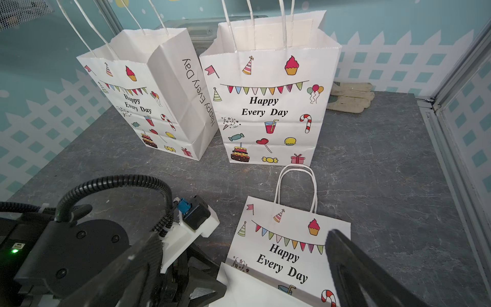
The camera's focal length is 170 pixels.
To line the hand up with the bag at (270, 60), how far left or right, and how far up or down (centimeters)? Number only. Use signs: + is left and up.
Answer: (-4.0, 8.3)
Going 13 centimeters along the direction the fingers point: short of the bag at (270, 60) still? (yes/no)
Answer: yes
